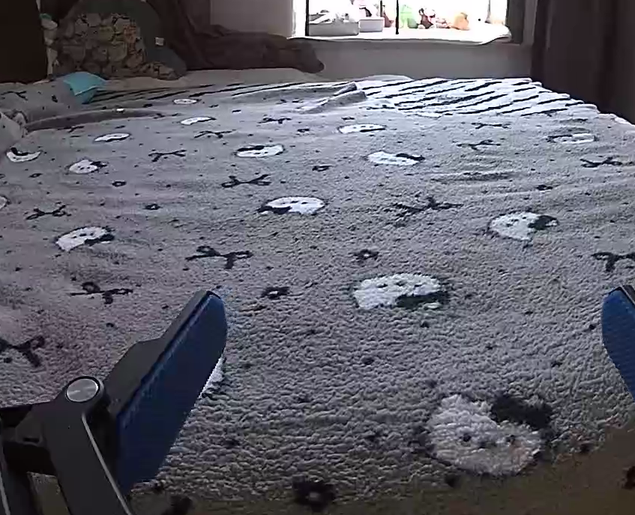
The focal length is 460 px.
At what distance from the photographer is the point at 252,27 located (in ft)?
5.653

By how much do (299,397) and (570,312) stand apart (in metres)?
0.260

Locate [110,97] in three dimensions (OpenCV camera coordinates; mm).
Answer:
(-733, -496, 1406)

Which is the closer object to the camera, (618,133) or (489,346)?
(489,346)

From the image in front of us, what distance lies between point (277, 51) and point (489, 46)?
896 mm

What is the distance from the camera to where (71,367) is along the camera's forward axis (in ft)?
1.245

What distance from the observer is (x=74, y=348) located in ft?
1.308

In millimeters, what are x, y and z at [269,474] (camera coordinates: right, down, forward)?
(-40, 152, 298)

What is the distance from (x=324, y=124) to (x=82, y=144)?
0.565m

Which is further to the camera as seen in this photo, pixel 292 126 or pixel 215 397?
pixel 292 126

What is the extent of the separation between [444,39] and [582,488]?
72.52 inches

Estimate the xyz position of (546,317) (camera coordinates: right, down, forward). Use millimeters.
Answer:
(209, 64, 393)

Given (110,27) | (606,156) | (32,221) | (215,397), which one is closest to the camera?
(215,397)

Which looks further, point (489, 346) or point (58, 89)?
point (58, 89)

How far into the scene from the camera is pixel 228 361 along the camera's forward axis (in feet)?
1.284

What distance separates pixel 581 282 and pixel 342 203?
33.9cm

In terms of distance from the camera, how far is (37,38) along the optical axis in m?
1.429

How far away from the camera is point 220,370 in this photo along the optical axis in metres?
0.380

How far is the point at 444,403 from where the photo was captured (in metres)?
0.326

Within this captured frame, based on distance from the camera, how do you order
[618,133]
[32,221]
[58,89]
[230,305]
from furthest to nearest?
1. [58,89]
2. [618,133]
3. [32,221]
4. [230,305]

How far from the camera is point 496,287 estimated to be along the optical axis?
451 millimetres

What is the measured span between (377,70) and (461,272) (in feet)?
4.974

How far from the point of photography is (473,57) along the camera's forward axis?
5.624ft
